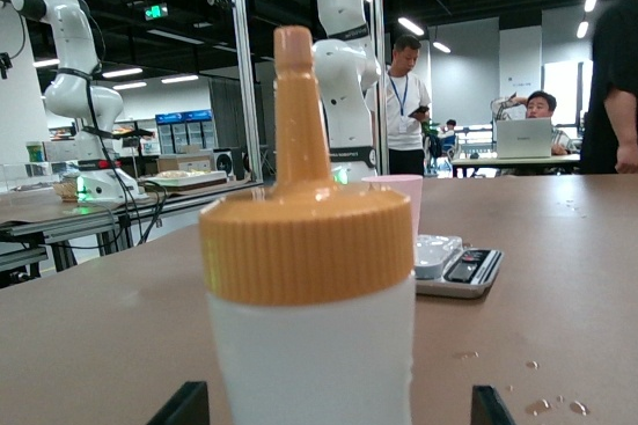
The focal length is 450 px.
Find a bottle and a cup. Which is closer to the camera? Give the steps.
Bottle: at (309, 263), depth ≈ 8.9 cm
Cup: at (410, 184), depth ≈ 52.3 cm
Comparison: 8.9 < 52.3
Closer to the camera: bottle
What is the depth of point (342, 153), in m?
1.098
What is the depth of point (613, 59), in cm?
156.3
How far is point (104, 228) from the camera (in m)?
1.373
